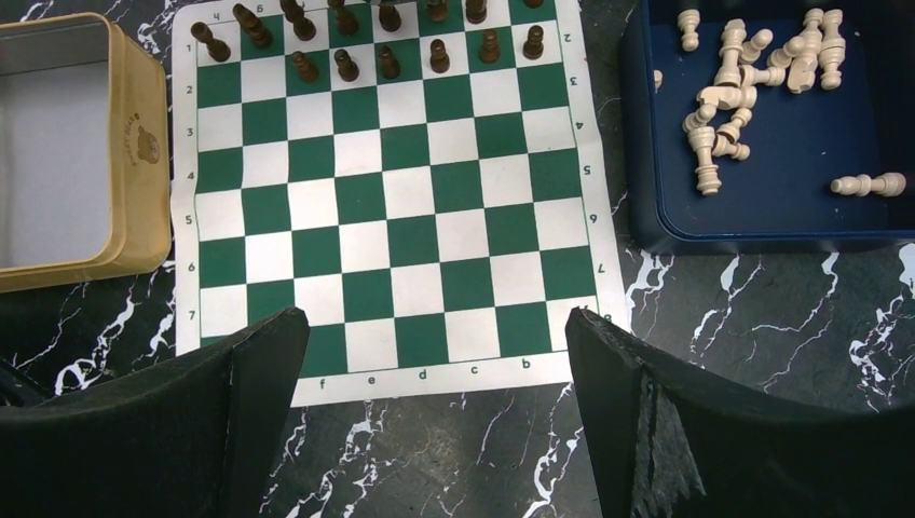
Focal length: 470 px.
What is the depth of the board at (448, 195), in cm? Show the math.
Real size: about 33.5 cm
Endpoints: (172, 206), (605, 190)
Size in pixels = sqrt((605 - 172)^2 + (206 - 190)^2) = 433 px
Depth = focal length * real size / size in pixels = 470 * 33.5 / 433 = 36.4 cm
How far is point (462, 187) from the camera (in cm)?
35.4
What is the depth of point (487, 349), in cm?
33.7
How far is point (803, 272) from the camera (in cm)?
33.3
